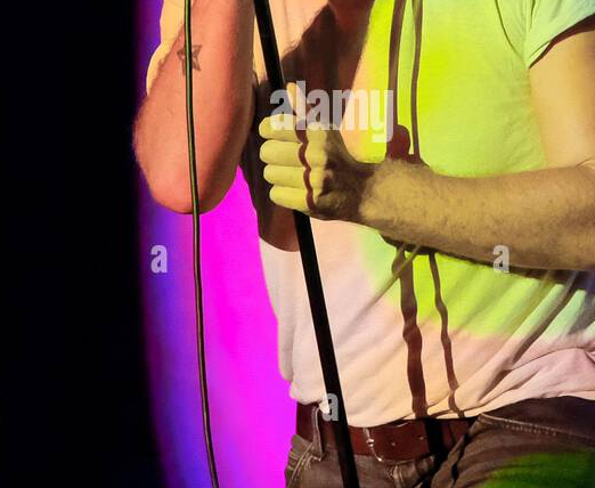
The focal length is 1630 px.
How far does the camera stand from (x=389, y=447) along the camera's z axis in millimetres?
2217

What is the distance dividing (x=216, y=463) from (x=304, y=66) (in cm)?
75

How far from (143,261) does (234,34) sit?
619 mm

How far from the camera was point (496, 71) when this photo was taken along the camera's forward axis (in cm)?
223

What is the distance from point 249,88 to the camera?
2.31 meters

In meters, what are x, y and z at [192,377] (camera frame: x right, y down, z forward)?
(-0.18, 0.23, 2.77)

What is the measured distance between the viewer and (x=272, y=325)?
9.01 ft

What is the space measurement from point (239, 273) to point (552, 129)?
2.49ft

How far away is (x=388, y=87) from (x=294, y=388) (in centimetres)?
45

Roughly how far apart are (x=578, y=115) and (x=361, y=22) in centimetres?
39

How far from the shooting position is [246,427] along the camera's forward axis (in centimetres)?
277

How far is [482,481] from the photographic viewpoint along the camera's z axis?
2077mm

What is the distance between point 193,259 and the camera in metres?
2.76

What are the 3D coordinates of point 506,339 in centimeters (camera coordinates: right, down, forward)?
(28, 13, 218)

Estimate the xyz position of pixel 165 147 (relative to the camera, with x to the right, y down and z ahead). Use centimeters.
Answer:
(-19, -14, 239)

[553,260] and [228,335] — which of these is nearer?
[553,260]

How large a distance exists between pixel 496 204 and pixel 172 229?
0.79 metres

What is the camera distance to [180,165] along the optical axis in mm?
2376

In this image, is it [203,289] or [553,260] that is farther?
[203,289]

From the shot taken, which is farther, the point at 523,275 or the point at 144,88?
the point at 144,88

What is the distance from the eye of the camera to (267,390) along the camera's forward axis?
2.77 meters
